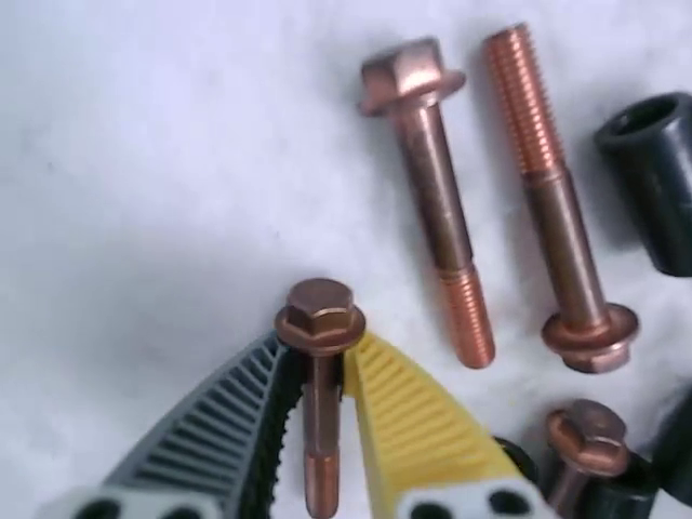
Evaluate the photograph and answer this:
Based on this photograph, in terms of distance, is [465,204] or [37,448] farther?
[37,448]

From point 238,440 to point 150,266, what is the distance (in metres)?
0.054

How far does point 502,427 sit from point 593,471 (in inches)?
0.99

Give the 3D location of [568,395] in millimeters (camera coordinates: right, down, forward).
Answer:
(60, 37, 134)

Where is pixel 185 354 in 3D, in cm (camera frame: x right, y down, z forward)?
(-4.3, 2.5, 13.1)

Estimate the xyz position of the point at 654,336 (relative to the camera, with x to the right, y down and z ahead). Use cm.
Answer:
(8.0, 2.0, 12.8)

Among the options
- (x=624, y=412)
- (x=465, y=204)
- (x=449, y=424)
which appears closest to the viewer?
(x=449, y=424)

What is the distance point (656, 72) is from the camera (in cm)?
10.4

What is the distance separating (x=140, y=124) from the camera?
10.9 cm

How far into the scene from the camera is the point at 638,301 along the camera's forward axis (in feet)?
0.407

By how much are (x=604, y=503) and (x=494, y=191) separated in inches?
3.47

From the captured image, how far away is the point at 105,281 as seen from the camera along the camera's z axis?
12.3 centimetres

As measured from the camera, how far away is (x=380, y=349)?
0.113 meters

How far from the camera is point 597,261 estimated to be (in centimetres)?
12.0

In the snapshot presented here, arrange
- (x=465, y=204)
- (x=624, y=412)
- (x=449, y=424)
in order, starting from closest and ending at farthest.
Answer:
(x=449, y=424)
(x=465, y=204)
(x=624, y=412)

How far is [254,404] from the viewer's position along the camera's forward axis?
0.317 feet

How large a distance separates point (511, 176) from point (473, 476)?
0.065 meters

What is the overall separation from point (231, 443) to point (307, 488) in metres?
0.061

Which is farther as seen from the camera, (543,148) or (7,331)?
(7,331)

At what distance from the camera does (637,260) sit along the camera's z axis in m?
0.120

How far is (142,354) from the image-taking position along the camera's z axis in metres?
0.131

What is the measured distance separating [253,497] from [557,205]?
8.2cm
